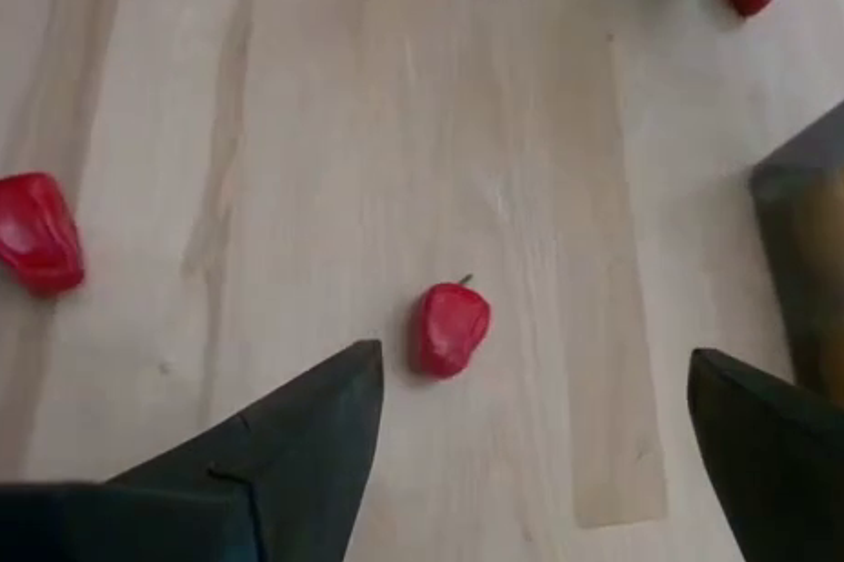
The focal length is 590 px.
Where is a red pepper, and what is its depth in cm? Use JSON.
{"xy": [17, 215], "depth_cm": 16.9}
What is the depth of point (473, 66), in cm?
28.9
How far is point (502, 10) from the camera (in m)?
0.309
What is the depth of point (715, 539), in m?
0.266
